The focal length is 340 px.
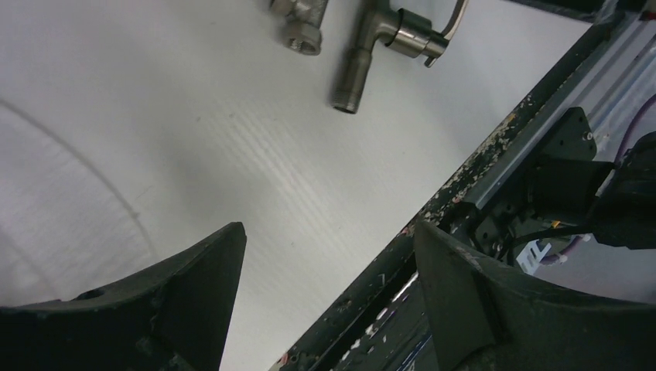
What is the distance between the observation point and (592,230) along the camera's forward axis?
0.279m

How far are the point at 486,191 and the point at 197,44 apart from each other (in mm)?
283

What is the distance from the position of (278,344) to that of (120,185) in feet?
0.521

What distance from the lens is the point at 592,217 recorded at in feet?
0.890

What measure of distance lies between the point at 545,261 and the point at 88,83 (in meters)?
0.454

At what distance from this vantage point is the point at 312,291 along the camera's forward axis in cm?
26.2

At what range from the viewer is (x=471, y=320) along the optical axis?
0.085m

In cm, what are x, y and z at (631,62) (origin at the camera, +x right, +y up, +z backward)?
(36.8, 15.4, -40.9)

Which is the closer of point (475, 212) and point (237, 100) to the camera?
point (237, 100)

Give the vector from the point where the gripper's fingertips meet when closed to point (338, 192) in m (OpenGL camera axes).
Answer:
(0.006, 0.014, -0.112)

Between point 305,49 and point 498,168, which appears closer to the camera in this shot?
point 305,49

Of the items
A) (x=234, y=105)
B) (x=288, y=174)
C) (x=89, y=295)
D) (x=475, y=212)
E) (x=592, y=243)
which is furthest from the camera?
(x=592, y=243)

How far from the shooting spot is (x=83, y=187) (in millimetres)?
188

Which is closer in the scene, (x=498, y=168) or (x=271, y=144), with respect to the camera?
(x=271, y=144)

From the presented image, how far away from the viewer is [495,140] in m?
0.347

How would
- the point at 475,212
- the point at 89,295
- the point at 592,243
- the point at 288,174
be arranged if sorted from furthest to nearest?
the point at 592,243 → the point at 475,212 → the point at 288,174 → the point at 89,295

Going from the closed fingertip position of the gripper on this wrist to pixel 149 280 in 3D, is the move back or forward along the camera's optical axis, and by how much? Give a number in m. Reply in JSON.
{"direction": "back", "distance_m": 0.064}

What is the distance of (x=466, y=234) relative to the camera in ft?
1.056

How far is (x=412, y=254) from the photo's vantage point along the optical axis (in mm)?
316

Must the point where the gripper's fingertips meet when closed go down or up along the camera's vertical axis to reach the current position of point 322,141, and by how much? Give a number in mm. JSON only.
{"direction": "up", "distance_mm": 53}

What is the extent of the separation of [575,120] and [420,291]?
0.258m

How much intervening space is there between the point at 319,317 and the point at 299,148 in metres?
0.142

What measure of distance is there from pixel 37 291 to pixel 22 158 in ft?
0.229

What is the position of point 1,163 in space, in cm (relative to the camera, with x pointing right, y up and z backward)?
(-17.1, 1.2, -17.1)

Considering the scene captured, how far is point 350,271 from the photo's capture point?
0.902ft

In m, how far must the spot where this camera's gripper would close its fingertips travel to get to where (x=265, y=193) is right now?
0.099

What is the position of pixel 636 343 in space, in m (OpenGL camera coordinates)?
(0.039, -0.020, -0.043)
